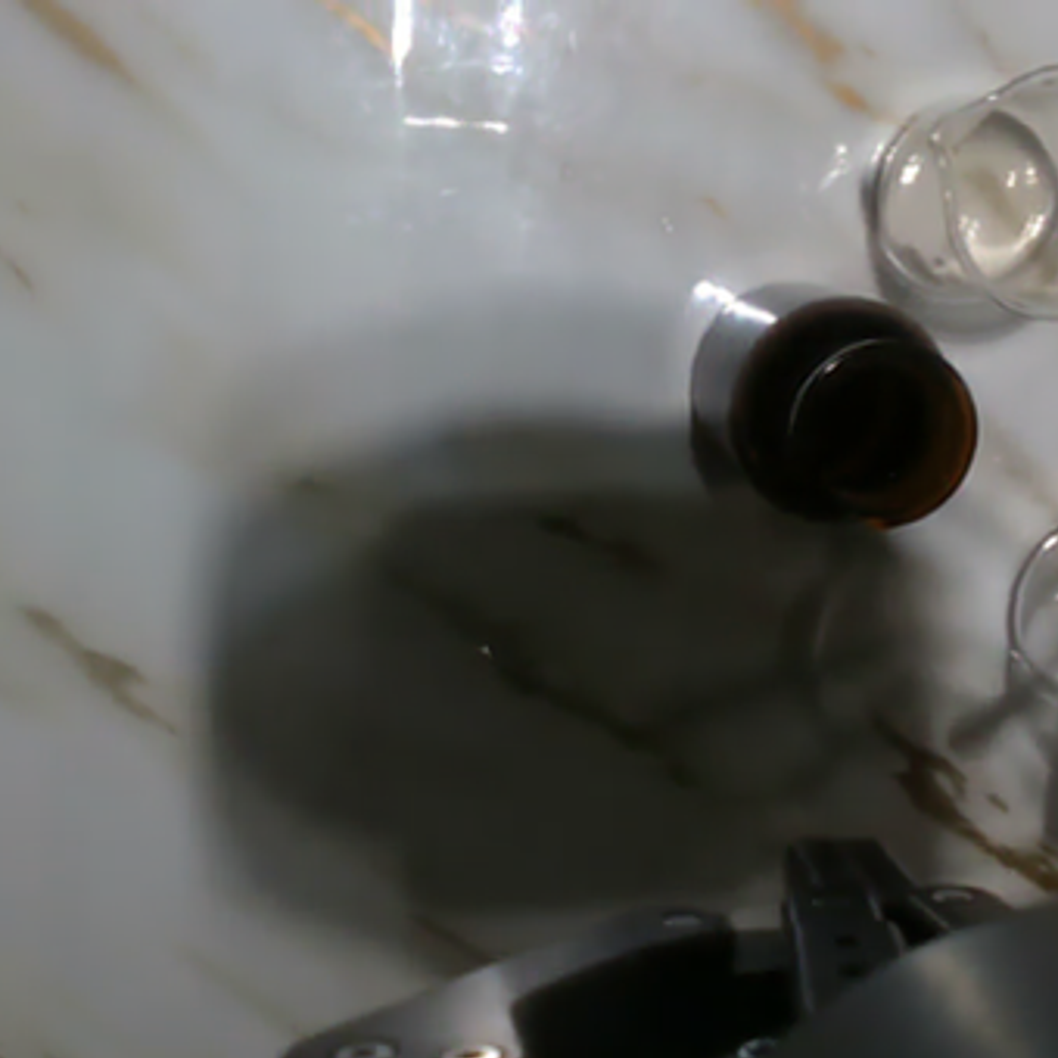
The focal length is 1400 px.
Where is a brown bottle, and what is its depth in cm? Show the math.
Pixel: (832, 406)
Endpoints: (824, 519), (845, 296)
Size in the image = √((845 − 824)² + (519 − 296)²) = 224 px
Physical size ≈ 5.3 cm
Distance from the camera = focal length × physical size / size in the image = 1400 × 5.3 / 224 = 33.1 cm
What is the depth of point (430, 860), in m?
0.437
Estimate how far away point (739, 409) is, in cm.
34.1
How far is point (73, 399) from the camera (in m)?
0.392
